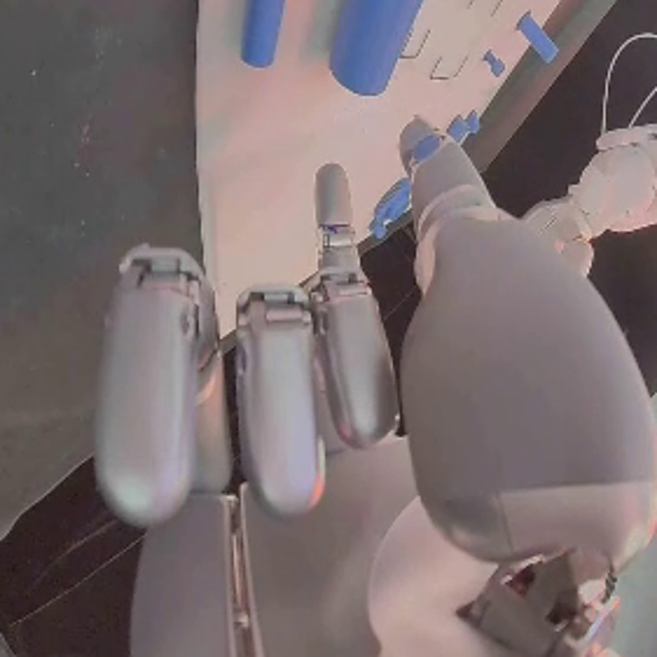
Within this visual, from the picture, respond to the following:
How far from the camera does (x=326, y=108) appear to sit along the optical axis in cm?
17.3

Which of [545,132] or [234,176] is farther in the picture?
[545,132]

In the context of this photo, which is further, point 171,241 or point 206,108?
point 171,241

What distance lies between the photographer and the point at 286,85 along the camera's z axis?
0.460 feet

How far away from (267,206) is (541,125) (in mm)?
746

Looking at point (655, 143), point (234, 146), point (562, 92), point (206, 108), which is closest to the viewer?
point (206, 108)

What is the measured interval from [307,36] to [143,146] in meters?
0.09

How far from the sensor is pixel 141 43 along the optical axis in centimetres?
8.5

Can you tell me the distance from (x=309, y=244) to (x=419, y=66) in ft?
0.62

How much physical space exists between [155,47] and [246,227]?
0.14 metres

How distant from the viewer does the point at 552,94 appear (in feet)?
1.73

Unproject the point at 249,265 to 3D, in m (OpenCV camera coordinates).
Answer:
(-0.071, -0.042, 0.276)

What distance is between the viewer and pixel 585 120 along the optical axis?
494 millimetres

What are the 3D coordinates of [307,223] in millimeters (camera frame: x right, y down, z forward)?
(-21, -77, 287)

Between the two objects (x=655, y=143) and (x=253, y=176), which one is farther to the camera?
(x=655, y=143)

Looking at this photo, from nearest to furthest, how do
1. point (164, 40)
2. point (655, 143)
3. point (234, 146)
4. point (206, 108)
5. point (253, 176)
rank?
point (164, 40) < point (206, 108) < point (234, 146) < point (253, 176) < point (655, 143)

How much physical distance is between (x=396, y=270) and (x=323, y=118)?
3.124ft

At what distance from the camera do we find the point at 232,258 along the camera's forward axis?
24.9 cm

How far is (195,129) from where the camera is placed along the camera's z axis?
0.436 feet

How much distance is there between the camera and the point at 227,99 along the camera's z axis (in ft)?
0.41

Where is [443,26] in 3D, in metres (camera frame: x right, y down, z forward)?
(0.063, -0.144, 0.142)

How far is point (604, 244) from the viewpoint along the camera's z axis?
2.315 ft

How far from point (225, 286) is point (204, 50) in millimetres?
190
